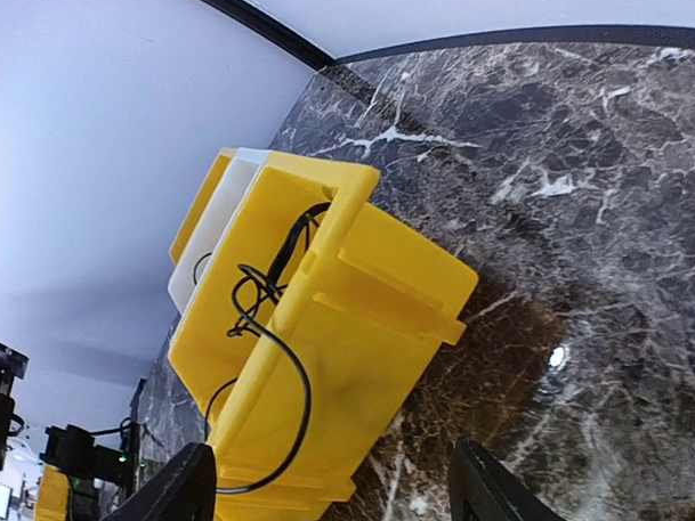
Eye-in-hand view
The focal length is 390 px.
The point at (x=624, y=498) lies at roughly seventy-nine millimetres from the camera.
The range from the camera to the point at (x=481, y=327) is one hundred fifty-three millimetres.
Comparing the point at (x=140, y=274) and the point at (x=507, y=123), the more distant object is the point at (x=140, y=274).
As for the point at (x=415, y=324) and the point at (x=132, y=7), the farther away is the point at (x=132, y=7).
